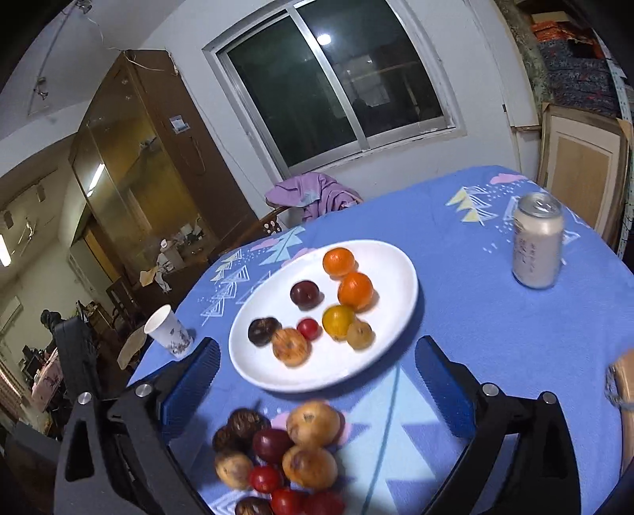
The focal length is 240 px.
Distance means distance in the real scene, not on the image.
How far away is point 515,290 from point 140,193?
5.842 ft

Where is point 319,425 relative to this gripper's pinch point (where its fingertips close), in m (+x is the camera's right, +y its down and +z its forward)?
(0.000, 0.090, 0.043)

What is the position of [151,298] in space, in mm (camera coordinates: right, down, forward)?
(-1212, 206, 1459)

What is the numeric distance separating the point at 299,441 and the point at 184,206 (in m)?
1.39

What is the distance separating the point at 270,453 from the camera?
0.533 ft

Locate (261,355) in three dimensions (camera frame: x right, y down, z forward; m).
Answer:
(-0.075, 0.110, 0.299)

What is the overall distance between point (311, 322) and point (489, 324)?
20.0 centimetres

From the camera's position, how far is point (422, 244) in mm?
352

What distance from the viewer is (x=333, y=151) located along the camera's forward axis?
1353 millimetres

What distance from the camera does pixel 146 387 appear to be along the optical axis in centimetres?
6.3

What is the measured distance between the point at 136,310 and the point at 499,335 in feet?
7.12

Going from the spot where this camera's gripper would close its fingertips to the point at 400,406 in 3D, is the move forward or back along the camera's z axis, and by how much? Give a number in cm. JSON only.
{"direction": "forward", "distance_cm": 5.4}

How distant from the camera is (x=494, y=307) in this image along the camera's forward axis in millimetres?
210

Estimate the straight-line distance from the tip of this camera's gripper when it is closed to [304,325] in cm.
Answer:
15.4

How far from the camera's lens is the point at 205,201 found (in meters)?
1.19

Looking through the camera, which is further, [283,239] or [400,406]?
[283,239]

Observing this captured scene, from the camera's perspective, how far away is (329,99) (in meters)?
1.17

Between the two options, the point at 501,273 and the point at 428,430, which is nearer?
the point at 428,430

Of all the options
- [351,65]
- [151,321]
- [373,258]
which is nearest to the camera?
[373,258]

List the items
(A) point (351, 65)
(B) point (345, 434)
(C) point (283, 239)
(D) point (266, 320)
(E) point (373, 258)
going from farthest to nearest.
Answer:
(A) point (351, 65)
(C) point (283, 239)
(E) point (373, 258)
(D) point (266, 320)
(B) point (345, 434)

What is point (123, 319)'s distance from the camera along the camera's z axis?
1.60 meters

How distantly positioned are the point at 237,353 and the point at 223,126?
1.45 m

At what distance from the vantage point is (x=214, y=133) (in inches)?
49.64

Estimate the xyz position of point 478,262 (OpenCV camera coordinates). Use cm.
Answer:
(20.7, -1.0, 26.9)

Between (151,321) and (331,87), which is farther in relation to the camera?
(331,87)

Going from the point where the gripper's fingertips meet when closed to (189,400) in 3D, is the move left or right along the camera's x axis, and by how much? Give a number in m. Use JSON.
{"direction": "left", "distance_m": 0.051}

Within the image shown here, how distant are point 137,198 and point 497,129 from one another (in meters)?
2.22
